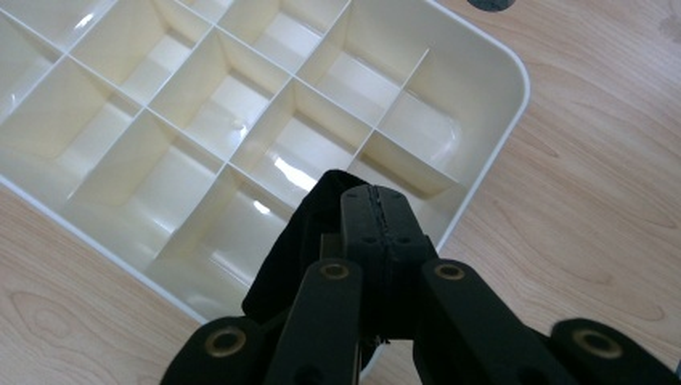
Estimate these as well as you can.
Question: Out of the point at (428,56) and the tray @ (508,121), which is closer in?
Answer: the tray @ (508,121)

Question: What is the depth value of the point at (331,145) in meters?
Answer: 0.246 m

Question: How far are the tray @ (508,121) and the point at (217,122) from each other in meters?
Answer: 0.185 m

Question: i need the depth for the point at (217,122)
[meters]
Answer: 0.245 m

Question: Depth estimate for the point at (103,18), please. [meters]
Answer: 0.207 m

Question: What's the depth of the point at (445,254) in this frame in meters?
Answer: 0.239 m

